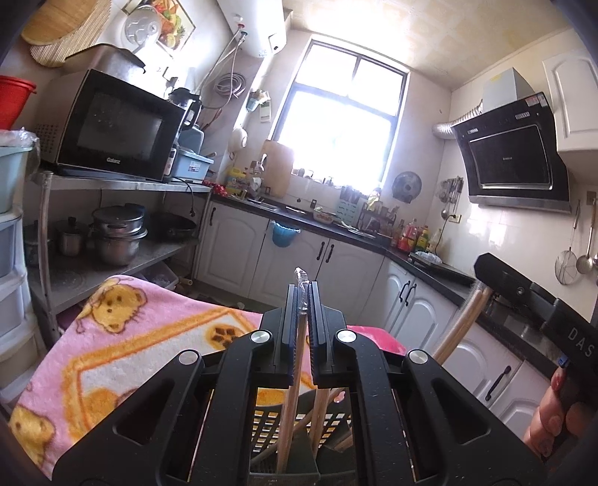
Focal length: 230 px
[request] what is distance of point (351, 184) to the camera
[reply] 201 centimetres.
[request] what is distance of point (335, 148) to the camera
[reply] 204 centimetres.
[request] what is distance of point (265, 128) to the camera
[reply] 190 centimetres.
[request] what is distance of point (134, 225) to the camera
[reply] 72 centimetres.
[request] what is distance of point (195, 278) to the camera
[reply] 152 centimetres.
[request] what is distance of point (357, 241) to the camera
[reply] 150 centimetres.
